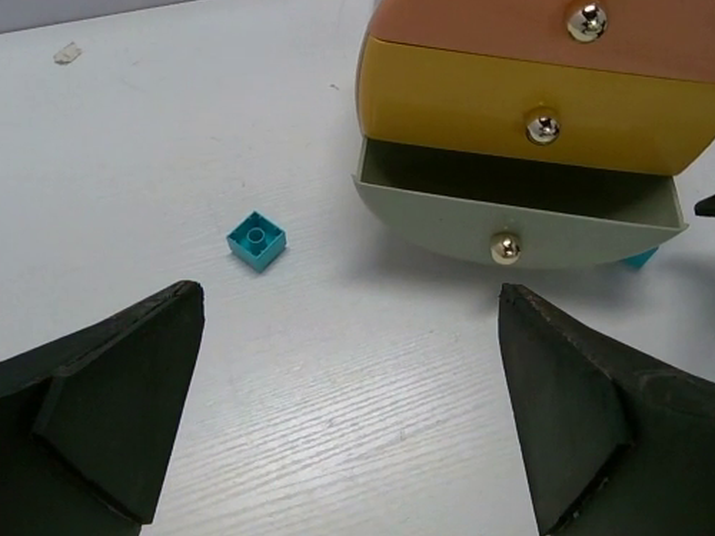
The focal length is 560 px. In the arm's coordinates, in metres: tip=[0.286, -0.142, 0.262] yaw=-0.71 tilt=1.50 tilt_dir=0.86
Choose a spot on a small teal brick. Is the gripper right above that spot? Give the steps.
Small teal brick: pixel (256, 242)
Going straight down, the gripper lands at: (333, 485)
Offset right in the image ≈ -0.065 m
Offset up in the image ≈ 0.164 m
Image right, in the arm's axes = (cos(yaw), sin(yaw)) = (cos(-0.71), sin(-0.71)) = (0.758, -0.652)
Image up, in the arm's axes = (-sin(yaw), cos(yaw)) = (0.652, 0.758)
Move = offset right × image right + offset up × image up = -0.065 × (0.758, -0.652) + 0.164 × (0.652, 0.758) = (0.058, 0.167) m
New position = tip + move = (0.286, -0.142) + (0.058, 0.167) = (0.344, 0.025) m
Length of the move = √(0.058² + 0.167²) = 0.177 m
Lined up (within 0.02 m)? 0.177 ≥ 0.02, so no
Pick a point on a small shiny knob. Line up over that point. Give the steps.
Small shiny knob: pixel (587, 23)
Going straight down, the gripper lands at: (333, 485)
Offset right in the image ≈ 0.116 m
Offset up in the image ≈ 0.176 m
Image right, in the arm's axes = (cos(yaw), sin(yaw)) = (cos(-0.71), sin(-0.71)) = (0.758, -0.652)
Image up, in the arm's axes = (-sin(yaw), cos(yaw)) = (0.652, 0.758)
Move = offset right × image right + offset up × image up = 0.116 × (0.758, -0.652) + 0.176 × (0.652, 0.758) = (0.203, 0.058) m
New position = tip + move = (0.286, -0.142) + (0.203, 0.058) = (0.489, -0.084) m
Length of the move = √(0.203² + 0.058²) = 0.211 m
Lined up before moving (within 0.02 m)? 0.211 ≥ 0.02, so no
